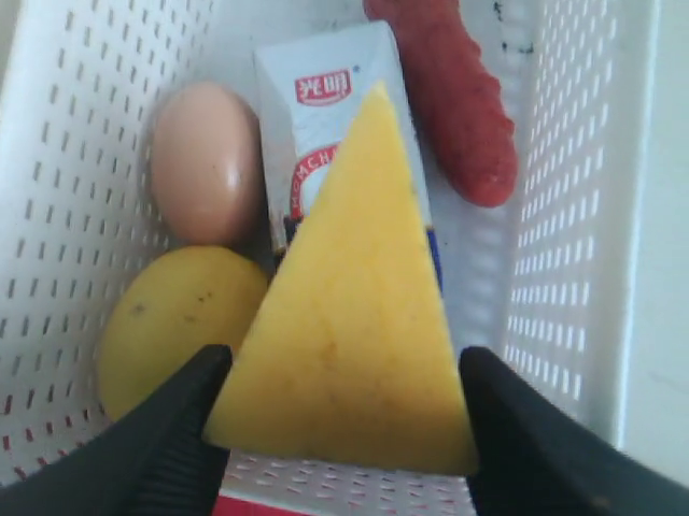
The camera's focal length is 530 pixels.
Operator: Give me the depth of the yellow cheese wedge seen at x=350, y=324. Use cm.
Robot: 9.6 cm
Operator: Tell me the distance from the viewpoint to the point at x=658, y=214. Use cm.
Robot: 19.5 cm
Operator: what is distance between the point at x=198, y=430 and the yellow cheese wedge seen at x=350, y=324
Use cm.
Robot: 3.3 cm
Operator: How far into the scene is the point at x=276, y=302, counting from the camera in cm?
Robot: 9.9 cm
